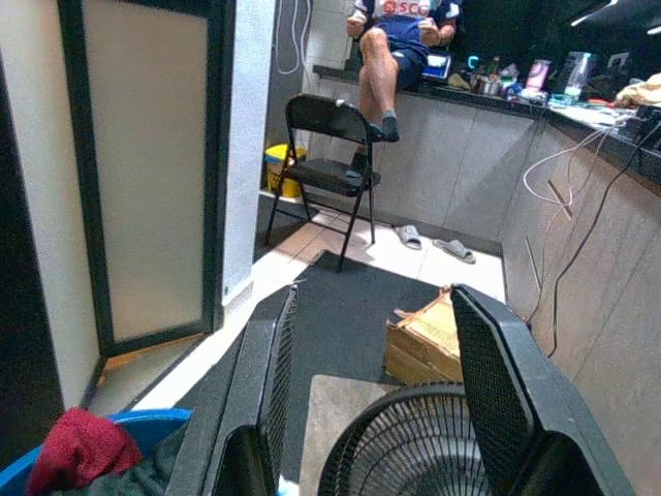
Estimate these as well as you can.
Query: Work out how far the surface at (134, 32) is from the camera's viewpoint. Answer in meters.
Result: 0.898
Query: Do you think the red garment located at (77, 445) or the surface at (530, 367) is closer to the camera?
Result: surface at (530, 367)
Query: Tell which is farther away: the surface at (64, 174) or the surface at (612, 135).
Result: surface at (612, 135)
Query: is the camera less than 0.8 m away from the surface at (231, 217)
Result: no
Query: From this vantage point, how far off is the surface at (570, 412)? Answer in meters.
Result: 0.069
